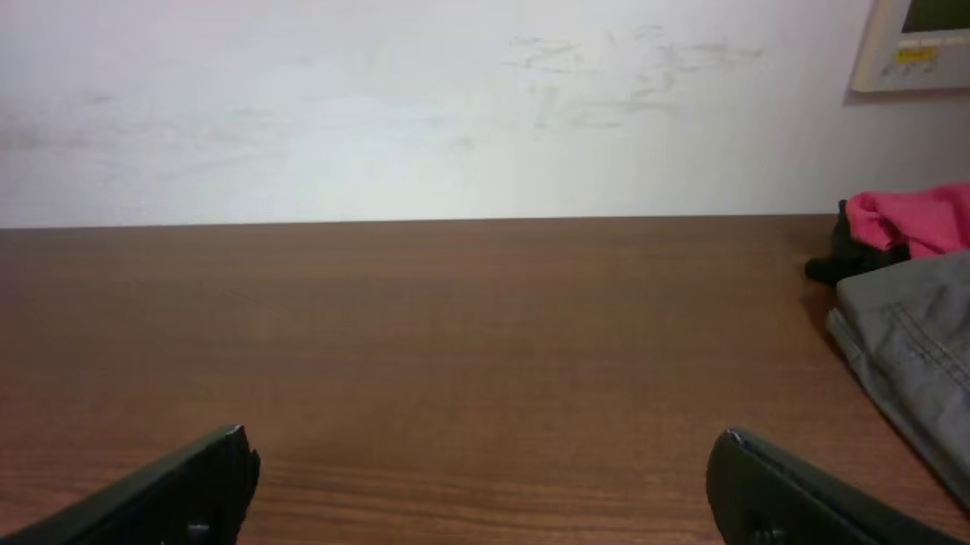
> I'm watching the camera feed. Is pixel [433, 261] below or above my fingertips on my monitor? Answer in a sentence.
Pixel [433, 261] appears above the fingertips in the camera image.
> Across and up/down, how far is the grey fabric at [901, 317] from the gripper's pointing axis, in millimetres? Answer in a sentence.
To center the grey fabric at [901, 317] on the tool axis, the gripper moves 294 mm to the right and 101 mm down.
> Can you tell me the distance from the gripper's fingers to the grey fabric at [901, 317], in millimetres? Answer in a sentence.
Measured at the fingertips, my distance to the grey fabric is 386 mm.
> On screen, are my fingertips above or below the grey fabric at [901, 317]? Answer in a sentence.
The fingertips appear below the grey fabric at [901, 317] in the image.
